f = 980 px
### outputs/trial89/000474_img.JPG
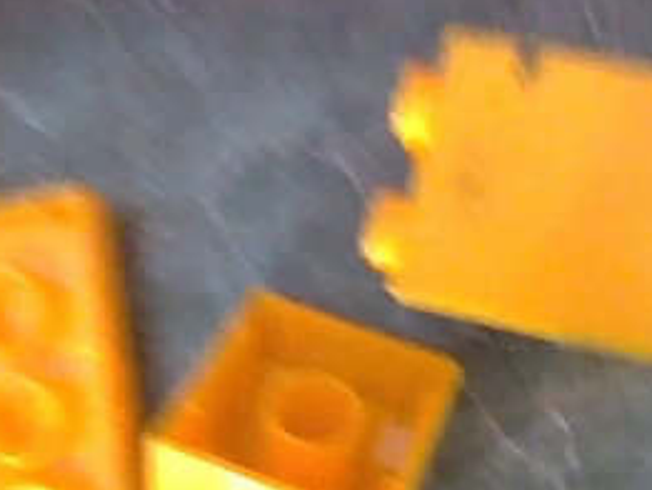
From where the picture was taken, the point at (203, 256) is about 15.2 cm away.
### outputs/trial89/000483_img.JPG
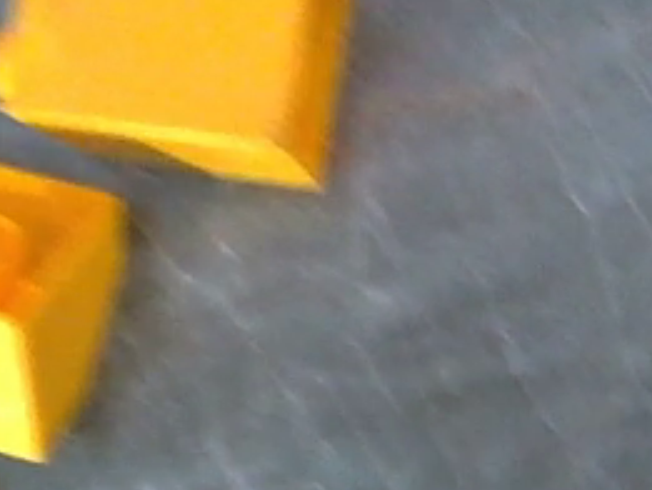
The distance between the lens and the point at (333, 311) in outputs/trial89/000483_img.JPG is 15.4 cm.
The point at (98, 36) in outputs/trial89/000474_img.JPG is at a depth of 15.9 cm.
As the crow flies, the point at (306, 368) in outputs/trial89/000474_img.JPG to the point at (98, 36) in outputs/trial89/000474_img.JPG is 6.4 cm.
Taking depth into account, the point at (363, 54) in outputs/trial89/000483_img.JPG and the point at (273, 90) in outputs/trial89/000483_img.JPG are 3.5 cm apart.
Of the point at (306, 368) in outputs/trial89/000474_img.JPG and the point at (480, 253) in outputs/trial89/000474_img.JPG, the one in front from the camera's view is the point at (480, 253) in outputs/trial89/000474_img.JPG.
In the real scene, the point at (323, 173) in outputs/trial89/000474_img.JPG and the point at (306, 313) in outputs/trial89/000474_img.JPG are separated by 2.3 cm, point to point.
